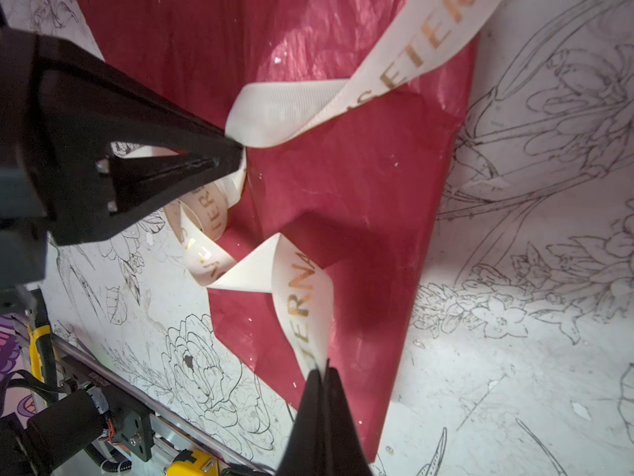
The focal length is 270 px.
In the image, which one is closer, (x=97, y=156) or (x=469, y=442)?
(x=97, y=156)

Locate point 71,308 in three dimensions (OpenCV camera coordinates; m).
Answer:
(-0.334, 0.089, 0.372)

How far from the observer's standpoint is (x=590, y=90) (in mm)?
96

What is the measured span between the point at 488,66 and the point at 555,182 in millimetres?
52

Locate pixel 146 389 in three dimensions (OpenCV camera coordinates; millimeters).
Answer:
(-197, 163, 316)

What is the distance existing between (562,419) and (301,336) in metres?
0.131

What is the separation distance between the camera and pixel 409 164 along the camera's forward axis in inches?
4.62

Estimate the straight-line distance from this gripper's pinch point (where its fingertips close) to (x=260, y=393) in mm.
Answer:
150

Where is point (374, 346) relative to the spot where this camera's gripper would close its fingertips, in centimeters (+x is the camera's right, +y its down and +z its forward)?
(3.1, 0.7, 5.1)

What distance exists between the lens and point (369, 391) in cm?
15.6

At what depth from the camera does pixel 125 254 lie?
10.84 inches

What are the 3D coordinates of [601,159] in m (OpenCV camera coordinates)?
(0.108, -0.028, 0.099)

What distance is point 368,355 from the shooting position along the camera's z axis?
149mm

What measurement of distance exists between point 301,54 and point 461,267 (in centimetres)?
12.0

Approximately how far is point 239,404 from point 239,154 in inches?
7.98

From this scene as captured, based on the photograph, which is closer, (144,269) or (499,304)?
(499,304)

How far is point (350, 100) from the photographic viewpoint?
10.8 cm

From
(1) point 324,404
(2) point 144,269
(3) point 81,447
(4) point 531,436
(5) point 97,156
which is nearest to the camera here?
(1) point 324,404

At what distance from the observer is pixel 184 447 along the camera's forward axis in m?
0.297

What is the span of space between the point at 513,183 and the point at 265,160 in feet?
0.387

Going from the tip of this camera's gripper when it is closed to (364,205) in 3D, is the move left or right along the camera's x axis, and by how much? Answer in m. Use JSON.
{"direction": "right", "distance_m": 0.023}

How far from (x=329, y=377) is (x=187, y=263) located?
12.9 centimetres

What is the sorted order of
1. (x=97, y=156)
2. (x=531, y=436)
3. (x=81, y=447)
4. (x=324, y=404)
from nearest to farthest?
(x=324, y=404) < (x=97, y=156) < (x=531, y=436) < (x=81, y=447)

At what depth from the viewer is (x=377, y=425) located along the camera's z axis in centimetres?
16.3

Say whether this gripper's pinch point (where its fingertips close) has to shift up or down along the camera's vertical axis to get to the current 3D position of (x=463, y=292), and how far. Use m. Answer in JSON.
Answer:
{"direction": "up", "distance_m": 0.023}

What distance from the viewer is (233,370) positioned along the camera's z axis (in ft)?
0.759

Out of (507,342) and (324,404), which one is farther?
(507,342)
